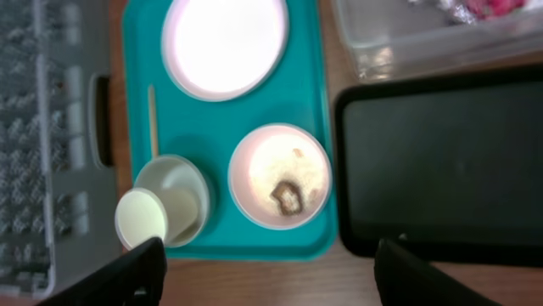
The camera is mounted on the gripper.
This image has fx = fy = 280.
<question>State the lateral offset of the black tray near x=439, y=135 with respect to the gripper tips. Give it in m. Digits only. Positive means right.</question>
<answer>0.189</answer>
<question>What forward distance along the gripper's axis separates the fingertips from the black tray, in m? Digits only.</question>
<answer>0.215</answer>
<question>How much do the fingers need to go left or right to get in line with the white bowl near x=276, y=139, in m? Digits only. Count right as positive.</question>
<answer>0.007</answer>
<question>What forward distance along the gripper's axis separates the fingertips from the white bowl near x=276, y=139, in m? Digits only.</question>
<answer>0.244</answer>
